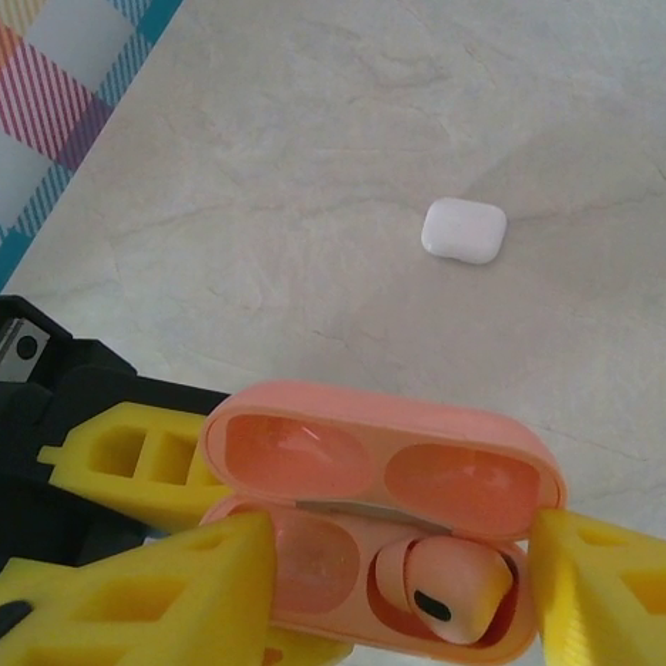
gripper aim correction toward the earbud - right by 8 mm; down by 0 mm
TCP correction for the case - left by 7 mm; up by 9 mm
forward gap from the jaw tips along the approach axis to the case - 6 mm
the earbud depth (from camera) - 86 mm
